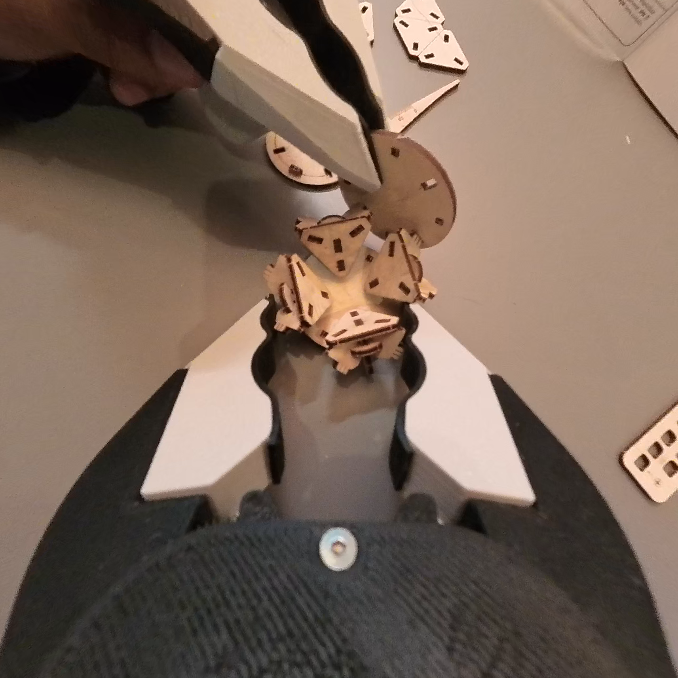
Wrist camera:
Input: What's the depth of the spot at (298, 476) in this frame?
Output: The spot at (298, 476) sits about 0.142 meters away.
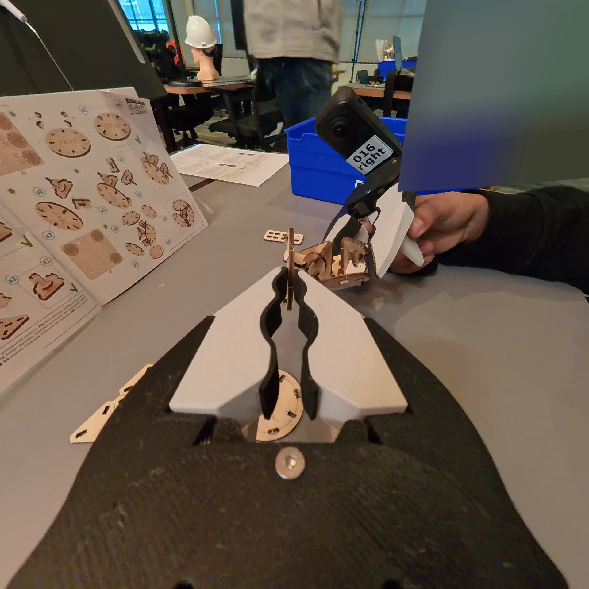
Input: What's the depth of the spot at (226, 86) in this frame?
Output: The spot at (226, 86) sits about 1.865 meters away.
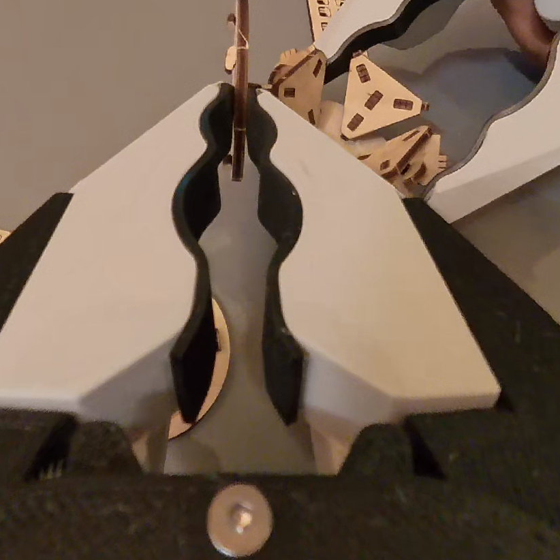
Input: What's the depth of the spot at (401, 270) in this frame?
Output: The spot at (401, 270) sits about 0.085 meters away.
